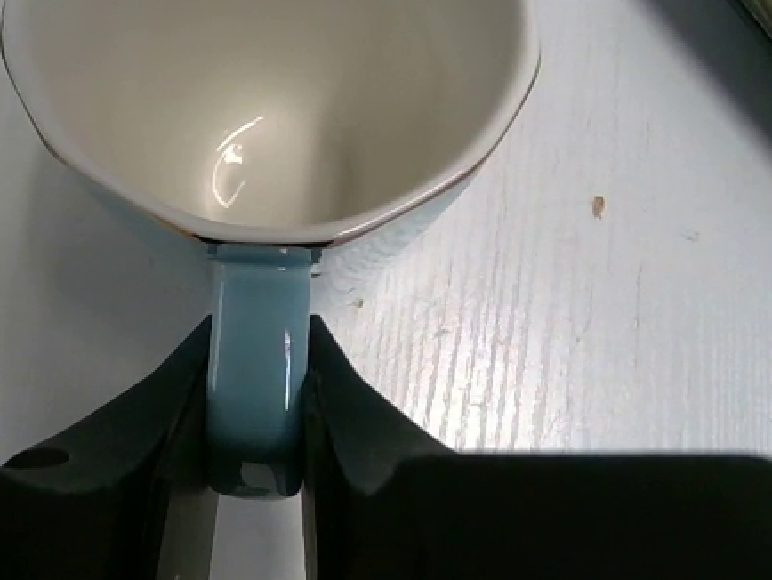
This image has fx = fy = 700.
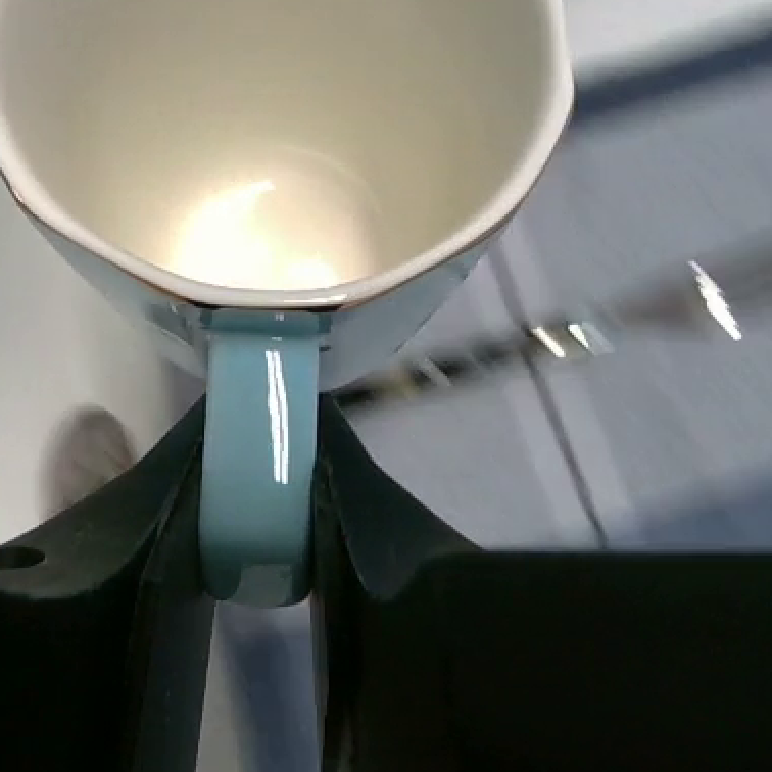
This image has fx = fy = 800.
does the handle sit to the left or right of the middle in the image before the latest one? left
